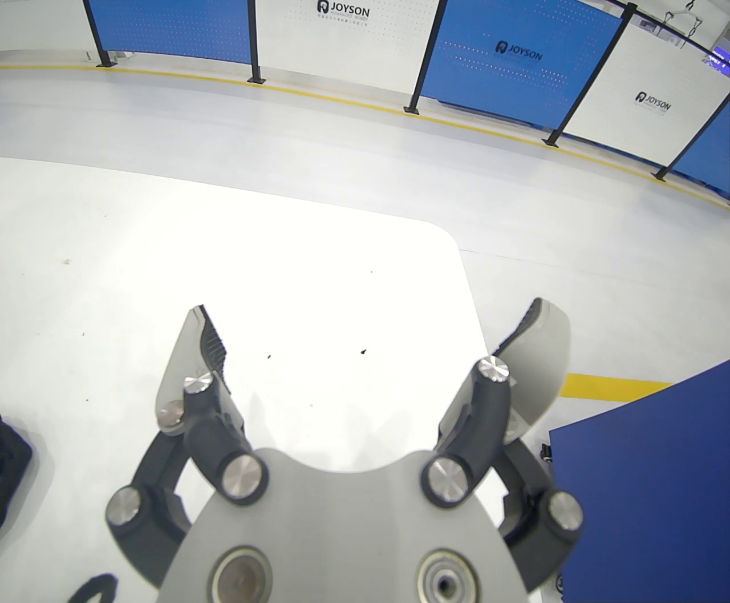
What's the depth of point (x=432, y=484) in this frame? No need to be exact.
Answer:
roughly 6 cm
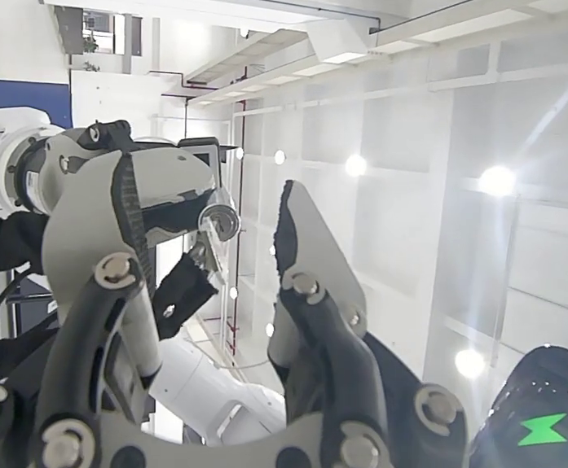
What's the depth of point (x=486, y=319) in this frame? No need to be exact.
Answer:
roughly 397 cm
